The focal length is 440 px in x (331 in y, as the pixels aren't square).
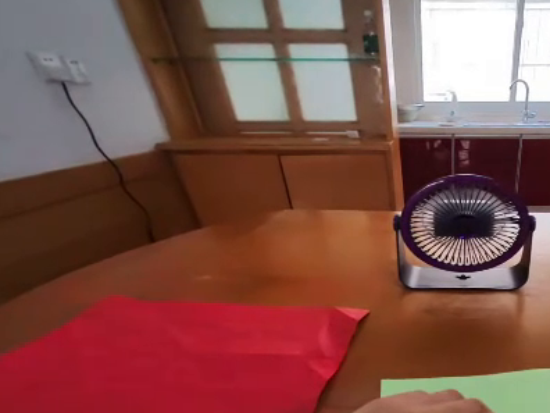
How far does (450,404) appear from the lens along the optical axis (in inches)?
8.93

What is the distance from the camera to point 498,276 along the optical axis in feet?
1.640

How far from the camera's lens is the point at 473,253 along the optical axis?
1.590 feet

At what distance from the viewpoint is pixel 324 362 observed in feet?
1.258

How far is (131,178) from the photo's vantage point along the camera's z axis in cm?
190.5

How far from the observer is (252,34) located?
2069 millimetres

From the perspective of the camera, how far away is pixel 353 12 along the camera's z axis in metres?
1.868

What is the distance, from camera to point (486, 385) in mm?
285

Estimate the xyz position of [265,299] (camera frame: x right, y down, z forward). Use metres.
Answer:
(-0.015, 0.142, 0.546)

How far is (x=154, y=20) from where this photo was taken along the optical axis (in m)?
2.120

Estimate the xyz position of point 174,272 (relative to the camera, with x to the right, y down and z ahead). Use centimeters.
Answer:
(-13.3, 12.5, 70.1)

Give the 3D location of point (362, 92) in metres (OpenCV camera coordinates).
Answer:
(0.357, -0.595, 1.969)
